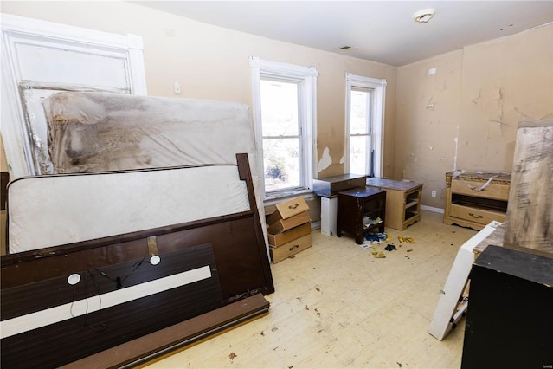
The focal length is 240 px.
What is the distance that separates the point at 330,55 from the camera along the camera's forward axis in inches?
130

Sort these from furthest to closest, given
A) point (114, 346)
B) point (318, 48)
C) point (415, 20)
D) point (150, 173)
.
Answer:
1. point (318, 48)
2. point (415, 20)
3. point (150, 173)
4. point (114, 346)

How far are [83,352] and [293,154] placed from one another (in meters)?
2.77

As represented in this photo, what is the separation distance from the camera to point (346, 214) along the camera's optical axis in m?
3.05

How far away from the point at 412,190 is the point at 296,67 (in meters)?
2.29

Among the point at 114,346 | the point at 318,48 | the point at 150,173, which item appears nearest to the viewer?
the point at 114,346

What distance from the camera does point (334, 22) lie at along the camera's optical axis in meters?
2.41

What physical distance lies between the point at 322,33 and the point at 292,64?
485mm

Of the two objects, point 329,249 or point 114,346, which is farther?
point 329,249

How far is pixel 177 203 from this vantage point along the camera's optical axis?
1.79 metres

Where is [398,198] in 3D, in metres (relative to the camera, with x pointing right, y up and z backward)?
(1.68, -0.20, -3.29)

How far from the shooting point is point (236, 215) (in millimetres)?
1961

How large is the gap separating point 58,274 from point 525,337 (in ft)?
7.35

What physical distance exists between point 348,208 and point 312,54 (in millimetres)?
2060

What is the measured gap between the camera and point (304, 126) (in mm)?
3333

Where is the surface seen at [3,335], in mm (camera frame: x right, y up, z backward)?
(-1408, -781, -1240)

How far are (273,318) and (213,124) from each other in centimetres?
170

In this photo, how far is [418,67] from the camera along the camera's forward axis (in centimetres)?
387

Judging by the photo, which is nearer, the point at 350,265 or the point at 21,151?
the point at 21,151

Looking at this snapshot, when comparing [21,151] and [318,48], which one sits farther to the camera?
[318,48]

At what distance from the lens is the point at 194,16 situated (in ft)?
7.35

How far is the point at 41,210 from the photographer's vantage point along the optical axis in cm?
146

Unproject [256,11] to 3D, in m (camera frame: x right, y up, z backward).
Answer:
(-0.18, 1.56, -2.16)
